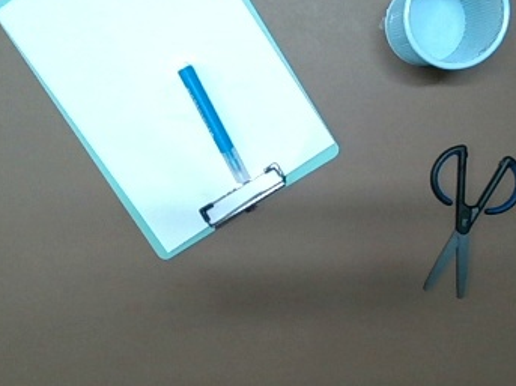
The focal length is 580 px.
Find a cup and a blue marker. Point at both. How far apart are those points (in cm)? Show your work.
Cup: at (446, 23), depth: about 57.3 cm
Blue marker: at (187, 74), depth: about 57.4 cm
Offset in the image plane: about 26.0 cm
Depth offset = 57.4 - 57.3 = 0.1 cm
Distance = sqrt(offset in the image plane^2 + depth offset^2) = sqrt(26.0^2 + 0.1^2) = 26.0 cm
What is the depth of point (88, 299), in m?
0.629
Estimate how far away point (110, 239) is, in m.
0.617
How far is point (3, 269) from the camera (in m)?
0.622
